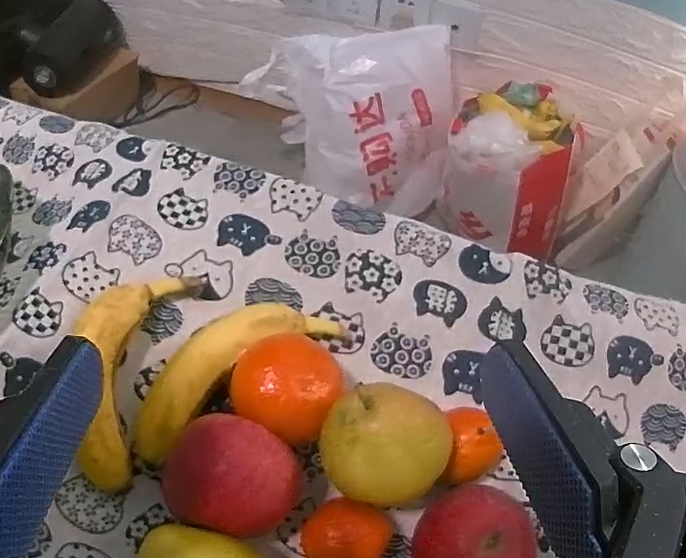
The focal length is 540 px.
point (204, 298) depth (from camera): 0.369 meters.
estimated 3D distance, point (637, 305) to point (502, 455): 0.160 meters.
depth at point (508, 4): 0.709 meters.
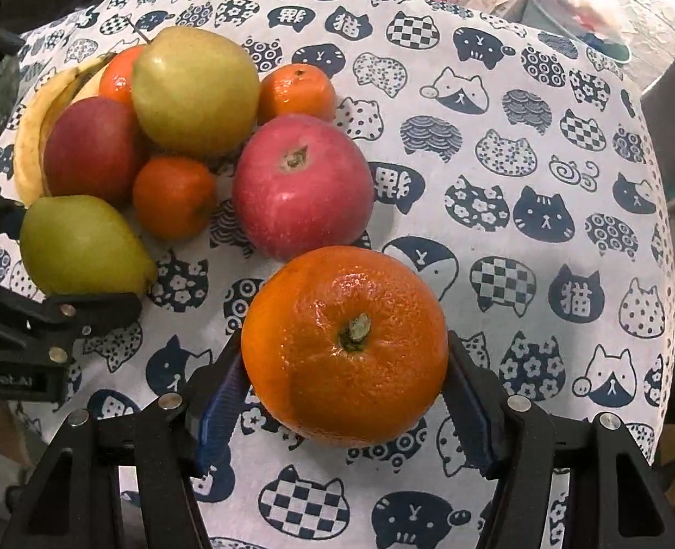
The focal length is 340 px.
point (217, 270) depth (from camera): 0.176 meters.
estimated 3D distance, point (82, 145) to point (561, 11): 0.674 meters.
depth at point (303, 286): 0.085 meters.
